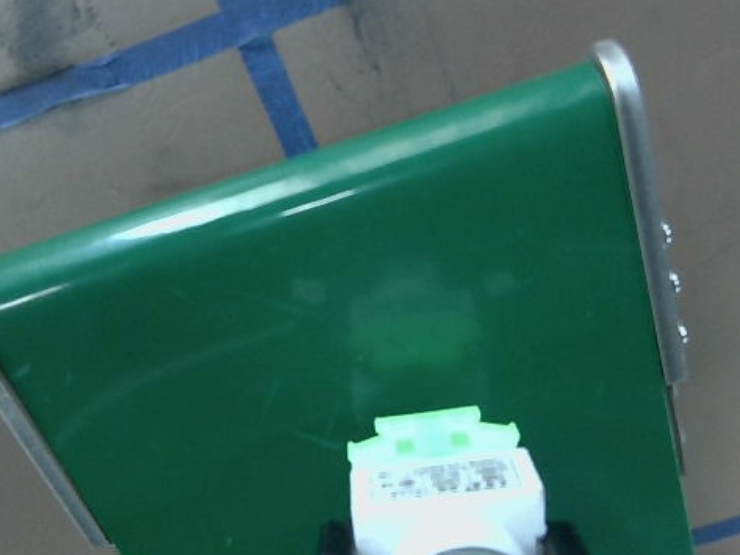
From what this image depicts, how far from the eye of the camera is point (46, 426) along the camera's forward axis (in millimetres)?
177

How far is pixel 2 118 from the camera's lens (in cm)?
21.9

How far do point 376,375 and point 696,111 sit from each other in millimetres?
133

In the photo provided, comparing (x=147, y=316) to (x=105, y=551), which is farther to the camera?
(x=105, y=551)

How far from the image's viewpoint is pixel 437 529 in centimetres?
14.1

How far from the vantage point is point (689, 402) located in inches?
10.36

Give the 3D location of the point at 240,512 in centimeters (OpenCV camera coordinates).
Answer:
(-3.4, 6.1, 18.8)

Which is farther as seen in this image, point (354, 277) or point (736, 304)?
point (736, 304)

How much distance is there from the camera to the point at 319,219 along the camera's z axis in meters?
0.160

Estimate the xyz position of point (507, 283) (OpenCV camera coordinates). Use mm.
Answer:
(32, 1, 166)

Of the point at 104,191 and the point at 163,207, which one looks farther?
the point at 104,191

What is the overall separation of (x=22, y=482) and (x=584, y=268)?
22.2 centimetres

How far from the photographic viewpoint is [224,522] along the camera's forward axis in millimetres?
189

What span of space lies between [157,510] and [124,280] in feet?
0.209

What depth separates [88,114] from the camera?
0.718ft

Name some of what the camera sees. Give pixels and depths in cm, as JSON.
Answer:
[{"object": "button", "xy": [446, 508], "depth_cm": 14.4}]

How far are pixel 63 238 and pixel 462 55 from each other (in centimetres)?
12.2

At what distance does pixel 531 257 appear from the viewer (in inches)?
6.45
